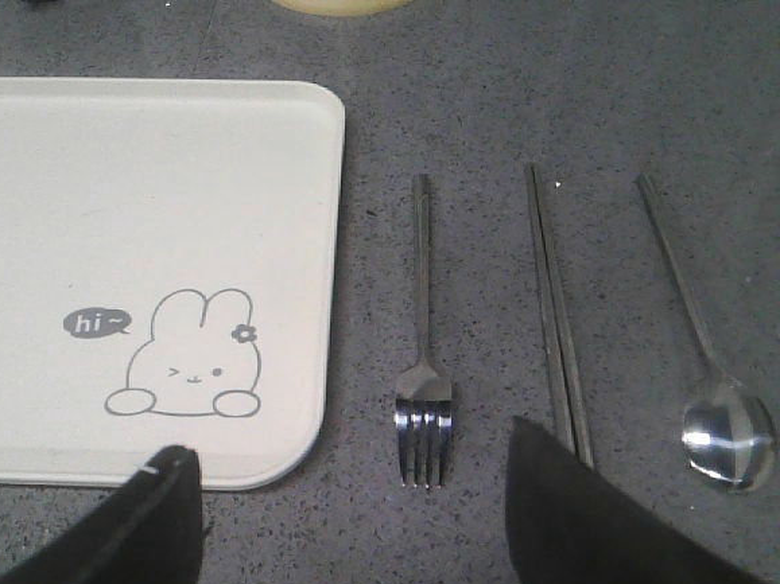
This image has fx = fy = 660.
<question>How far ahead along the tool axis is the spoon from the TCP in cm? Digits only.</question>
<answer>14.2</answer>
<question>Euclidean distance, fingertips → the tray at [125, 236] in cm? Digits only.</question>
<answer>27.0</answer>
<question>What about the fork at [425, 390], within 30 cm of the jaw tips? True or false?</question>
<answer>True</answer>
<question>sideways offset the spoon vs gripper
Report lengths in cm.</question>
<answer>15.3 to the right</answer>
